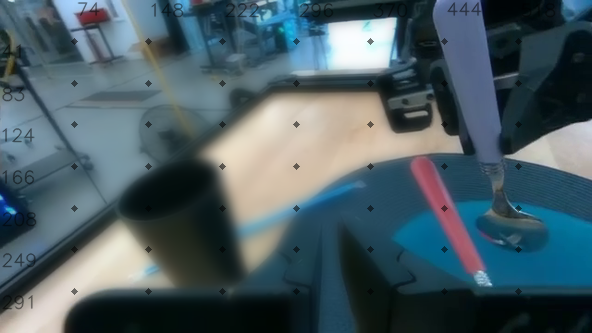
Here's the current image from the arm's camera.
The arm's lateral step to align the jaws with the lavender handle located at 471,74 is 69 millimeters right.
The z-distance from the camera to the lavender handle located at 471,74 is 136 millimeters.
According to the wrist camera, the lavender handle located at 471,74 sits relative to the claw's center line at 50 millimeters up.
